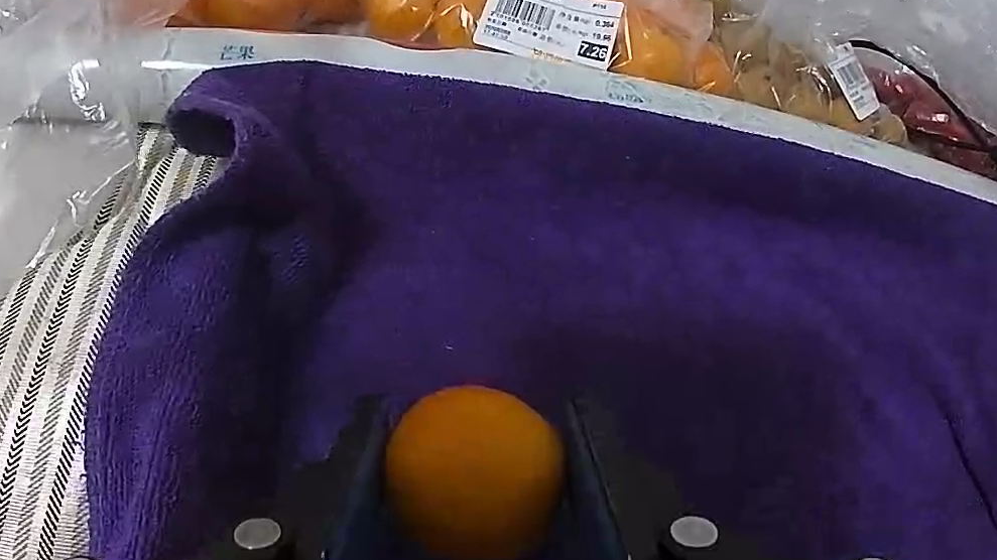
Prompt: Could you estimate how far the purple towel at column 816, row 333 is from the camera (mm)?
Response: 182 mm

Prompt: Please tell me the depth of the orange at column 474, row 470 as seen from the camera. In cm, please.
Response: 10.3 cm

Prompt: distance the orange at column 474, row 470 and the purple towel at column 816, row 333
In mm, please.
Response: 138 mm

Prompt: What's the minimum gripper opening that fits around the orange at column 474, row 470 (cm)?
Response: 3.2 cm

